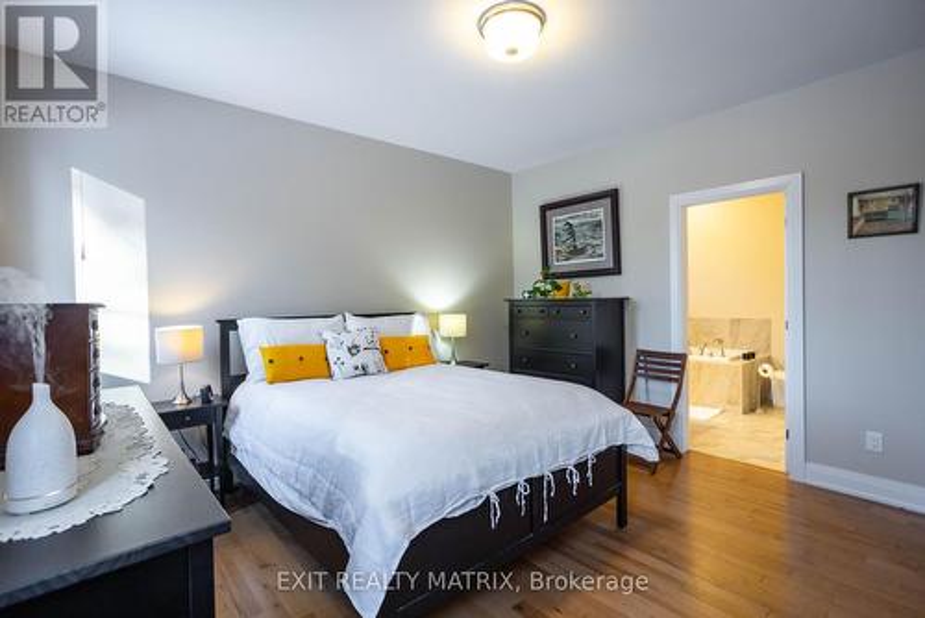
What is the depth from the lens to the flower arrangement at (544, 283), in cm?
414.5
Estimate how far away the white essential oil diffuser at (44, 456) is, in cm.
78.9
